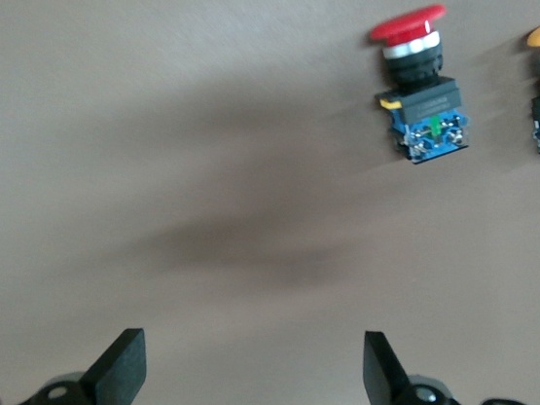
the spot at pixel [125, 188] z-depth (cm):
24.1
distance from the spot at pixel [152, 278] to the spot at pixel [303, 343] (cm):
12.1
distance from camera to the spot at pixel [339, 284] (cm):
26.9
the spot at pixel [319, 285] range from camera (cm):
26.8
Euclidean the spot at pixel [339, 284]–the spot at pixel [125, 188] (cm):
15.9
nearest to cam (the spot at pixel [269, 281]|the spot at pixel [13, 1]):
spot at pixel [13, 1]
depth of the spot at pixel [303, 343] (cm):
28.4
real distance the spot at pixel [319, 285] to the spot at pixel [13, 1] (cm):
24.9
